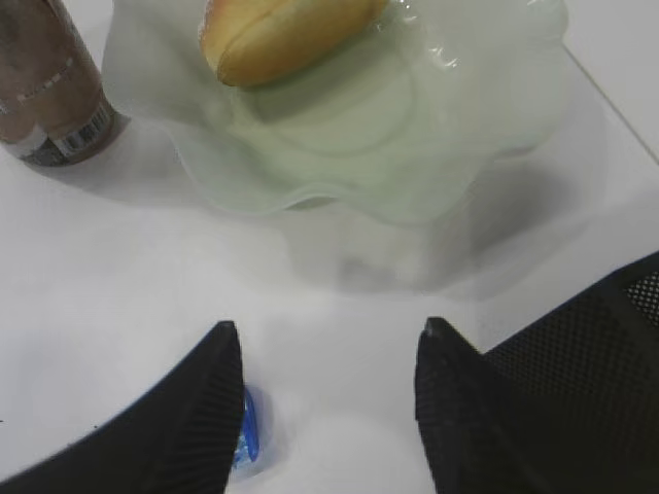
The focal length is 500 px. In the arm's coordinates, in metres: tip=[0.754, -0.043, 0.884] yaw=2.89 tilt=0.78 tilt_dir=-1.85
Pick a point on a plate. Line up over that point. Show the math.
Plate: pixel (412, 154)
Spot straight below the gripper: (315, 369)
Error right in the image ≈ 0.050 m
Error up in the image ≈ 0.108 m
Image right, in the arm's axes = (cos(yaw), sin(yaw)) = (cos(2.89), sin(2.89)) = (-0.969, 0.249)
Image up, in the arm's axes = (-sin(yaw), cos(yaw)) = (-0.249, -0.969)
Move = error right × image right + error up × image up = 0.050 × (-0.969, 0.249) + 0.108 × (-0.249, -0.969) = (-0.075, -0.092) m
Goal = tip + move = (0.754, -0.043) + (-0.075, -0.092) = (0.679, -0.135) m
Length of the move = √((-0.075)² + (-0.092)²) = 0.119 m
Lined up to begin with (within 0.02 m)? 0.119 ≥ 0.02, so no
